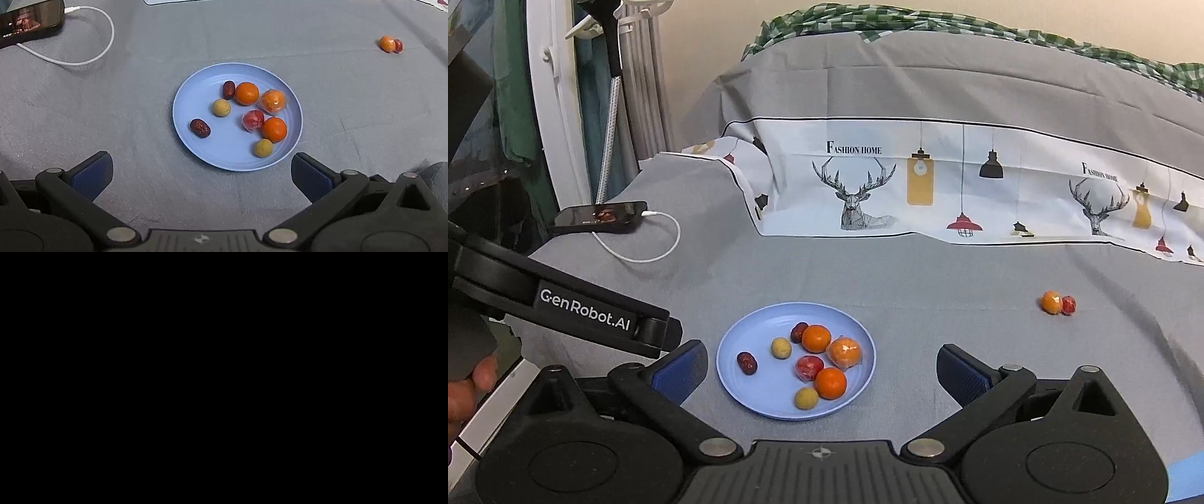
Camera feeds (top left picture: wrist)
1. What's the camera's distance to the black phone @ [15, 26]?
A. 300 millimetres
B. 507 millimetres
A.
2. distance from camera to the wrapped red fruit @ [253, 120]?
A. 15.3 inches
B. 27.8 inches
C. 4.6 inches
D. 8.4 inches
A.
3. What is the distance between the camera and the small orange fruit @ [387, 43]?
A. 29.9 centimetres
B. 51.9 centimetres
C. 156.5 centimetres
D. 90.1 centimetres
B.
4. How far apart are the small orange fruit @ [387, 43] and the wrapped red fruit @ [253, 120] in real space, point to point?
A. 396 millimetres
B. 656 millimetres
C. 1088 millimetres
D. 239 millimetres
A.
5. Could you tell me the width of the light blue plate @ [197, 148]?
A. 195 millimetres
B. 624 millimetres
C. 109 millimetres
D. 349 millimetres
A.
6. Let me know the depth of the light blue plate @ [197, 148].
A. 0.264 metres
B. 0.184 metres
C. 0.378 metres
C.
